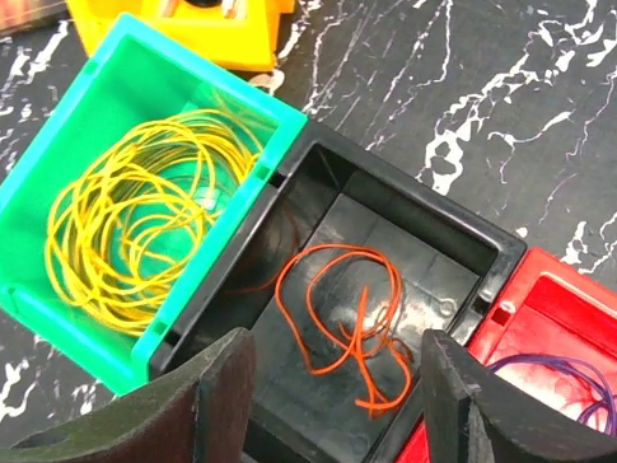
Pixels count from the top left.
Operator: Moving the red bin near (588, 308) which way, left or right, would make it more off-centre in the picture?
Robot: Right.
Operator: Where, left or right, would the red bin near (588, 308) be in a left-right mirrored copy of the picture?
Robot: Left.
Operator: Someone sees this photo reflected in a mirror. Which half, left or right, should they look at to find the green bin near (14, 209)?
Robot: Right.
